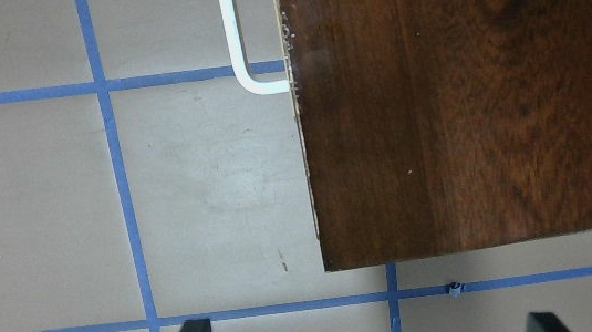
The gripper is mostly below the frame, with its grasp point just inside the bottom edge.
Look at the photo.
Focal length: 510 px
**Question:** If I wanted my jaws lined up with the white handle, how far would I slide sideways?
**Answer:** left 5.2 centimeters

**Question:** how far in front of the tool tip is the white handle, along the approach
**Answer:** 15.0 centimeters

